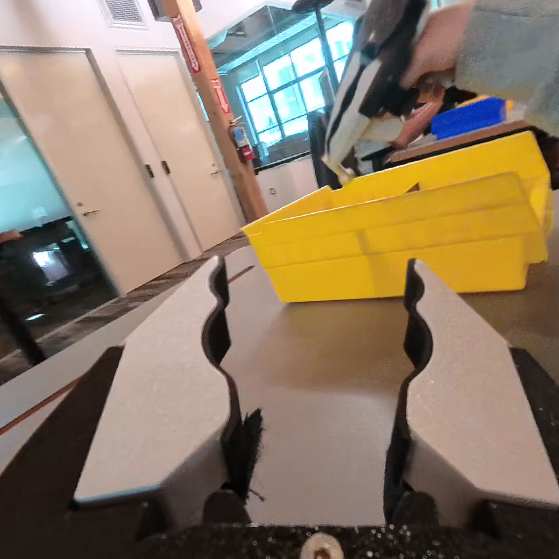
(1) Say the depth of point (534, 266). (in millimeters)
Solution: 333 mm.
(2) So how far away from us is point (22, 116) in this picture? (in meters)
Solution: 3.632 m.
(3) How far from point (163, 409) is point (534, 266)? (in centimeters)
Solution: 37.2 cm.
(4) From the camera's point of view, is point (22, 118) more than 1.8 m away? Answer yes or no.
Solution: Yes.
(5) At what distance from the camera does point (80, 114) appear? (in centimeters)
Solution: 412.5 cm.
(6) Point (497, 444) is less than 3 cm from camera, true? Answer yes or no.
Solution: No.
